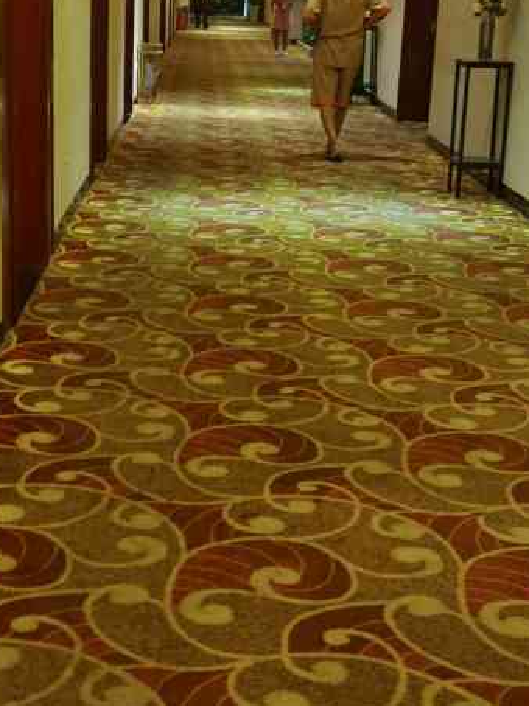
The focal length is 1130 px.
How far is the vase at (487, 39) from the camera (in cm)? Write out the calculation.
Edge pixels: (488, 13), (484, 60)
Real size ≈ 31.6 cm
Apparent size = √((488 - 484)² + (60 - 13)²) = 47 px
Distance from the camera = focal length · real size / apparent size = 1130 · 31.6 / 47 = 759.7 cm
